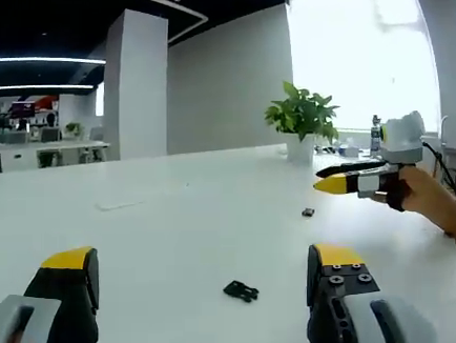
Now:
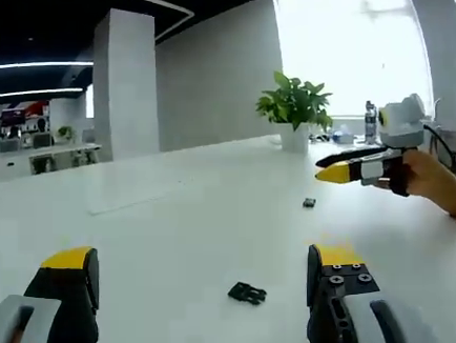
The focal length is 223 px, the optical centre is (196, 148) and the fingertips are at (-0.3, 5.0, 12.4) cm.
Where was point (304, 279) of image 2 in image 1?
[303, 280]
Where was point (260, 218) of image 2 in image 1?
[260, 223]
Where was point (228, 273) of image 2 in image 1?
[225, 272]
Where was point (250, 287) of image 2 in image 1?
[244, 286]
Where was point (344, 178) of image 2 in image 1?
[341, 189]
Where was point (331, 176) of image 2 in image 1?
[329, 186]
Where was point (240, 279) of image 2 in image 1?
[236, 278]
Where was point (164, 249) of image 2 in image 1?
[165, 248]
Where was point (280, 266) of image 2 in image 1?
[276, 269]
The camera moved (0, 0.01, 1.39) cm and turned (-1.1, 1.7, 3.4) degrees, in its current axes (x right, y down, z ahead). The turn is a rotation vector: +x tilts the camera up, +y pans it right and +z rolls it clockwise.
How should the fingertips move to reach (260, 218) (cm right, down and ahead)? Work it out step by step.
Match in image 1: (260, 223)
Lens distortion: small
Without the rotation = (260, 223) rotated by (1.1, -1.7, -3.4) degrees = (257, 214)
Shift in y = 214 - 218 = -4 px, too small to triangulate
Estimated depth ≈ 32.5 cm
Right of the camera ≈ 9.9 cm
Down from the camera ≈ 10.9 cm
Offset = (right, down, depth) - fingertips = (9.9, 10.9, 32.5) - (-0.3, 5.0, 12.4) = (10.2, 5.9, 20.1) cm
Would the fingertips close on that exact spot? no
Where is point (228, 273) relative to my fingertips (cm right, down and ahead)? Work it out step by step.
Match in image 1: (225, 272)
Lens distortion: too large to triangulate
Estimated depth ≈ 20.3 cm
Right of the camera ≈ 3.3 cm
Down from the camera ≈ 12.9 cm
Offset = (right, down, depth) - fingertips = (3.3, 12.9, 20.3) - (-0.3, 5.0, 12.4) = (3.6, 7.9, 7.9) cm
Would the fingertips close on that exact spot? no
